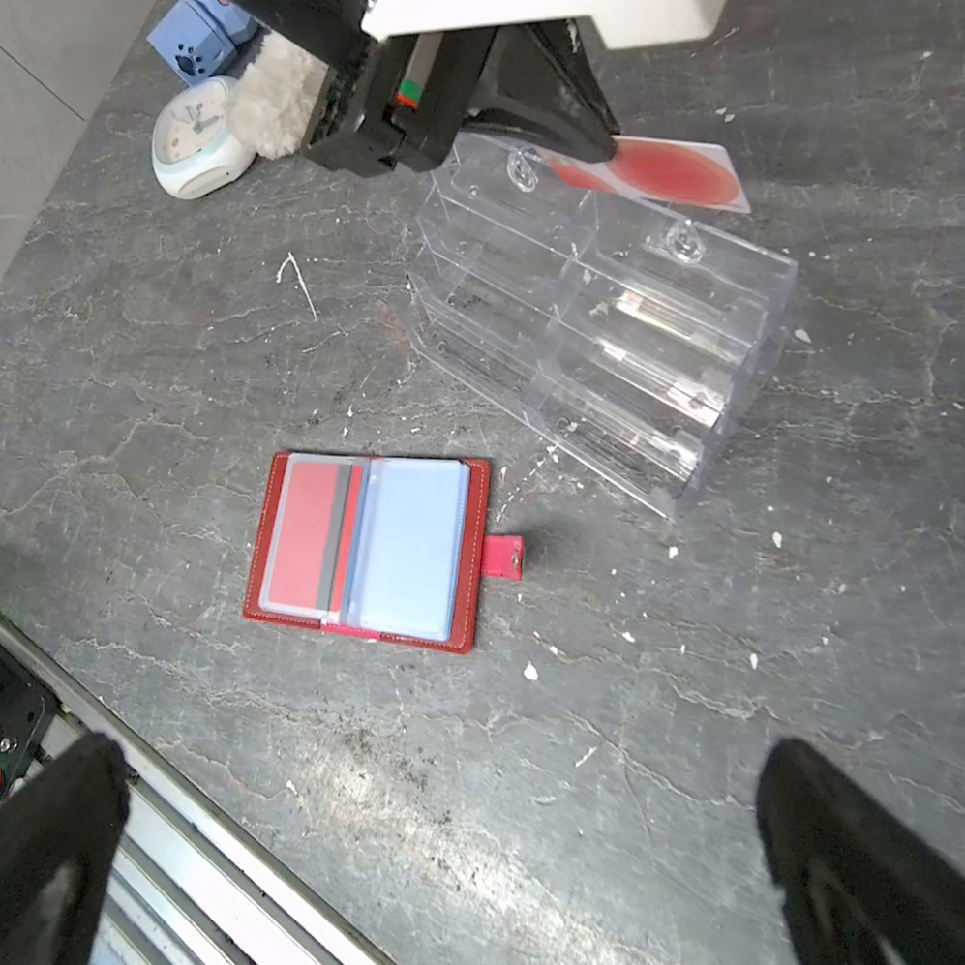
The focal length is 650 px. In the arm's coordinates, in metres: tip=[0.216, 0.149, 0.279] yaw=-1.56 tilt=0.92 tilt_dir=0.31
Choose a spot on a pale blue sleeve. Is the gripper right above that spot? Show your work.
Pale blue sleeve: pixel (410, 543)
Where the gripper would land: (631, 709)
Gap right in the image ~ -0.119 m
Gap up in the image ~ 0.084 m
Image right, in the arm's axes = (cos(yaw), sin(yaw)) = (cos(-1.56), sin(-1.56)) = (0.011, -1.000)
Image up, in the arm's axes = (-sin(yaw), cos(yaw)) = (1.000, 0.011)
Move = gap right * image right + gap up * image up = -0.119 * (0.011, -1.000) + 0.084 * (1.000, 0.011) = (0.083, 0.120) m
New position = tip + move = (0.216, 0.149) + (0.083, 0.120) = (0.299, 0.269) m
Distance to move = sqrt(0.083**2 + 0.120**2) = 0.146 m
Lined up (within 0.02 m)? 0.146 >= 0.02, so no
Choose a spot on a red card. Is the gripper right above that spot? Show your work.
Red card: pixel (309, 538)
Where the gripper would land: (631, 709)
Gap right in the image ~ -0.192 m
Gap up in the image ~ 0.093 m
Image right, in the arm's axes = (cos(yaw), sin(yaw)) = (cos(-1.56), sin(-1.56)) = (0.011, -1.000)
Image up, in the arm's axes = (-sin(yaw), cos(yaw)) = (1.000, 0.011)
Move = gap right * image right + gap up * image up = -0.192 * (0.011, -1.000) + 0.093 * (1.000, 0.011) = (0.091, 0.193) m
New position = tip + move = (0.216, 0.149) + (0.091, 0.193) = (0.307, 0.342) m
Distance to move = sqrt(0.091**2 + 0.193**2) = 0.213 m
Lined up (within 0.02 m)? 0.213 >= 0.02, so no
